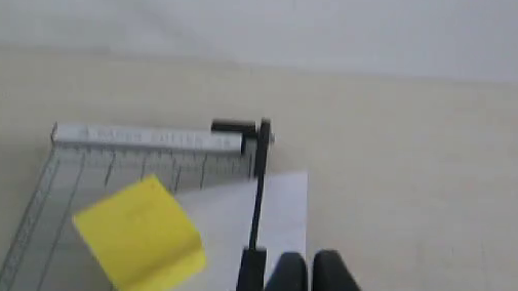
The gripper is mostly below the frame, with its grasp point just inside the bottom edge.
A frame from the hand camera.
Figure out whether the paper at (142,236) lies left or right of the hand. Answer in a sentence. That's left.
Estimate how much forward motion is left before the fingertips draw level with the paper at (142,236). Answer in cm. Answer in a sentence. The paper at (142,236) is 19.2 centimeters ahead.
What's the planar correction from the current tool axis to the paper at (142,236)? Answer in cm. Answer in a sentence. It's 10.9 centimeters to the left and 9.5 centimeters down.
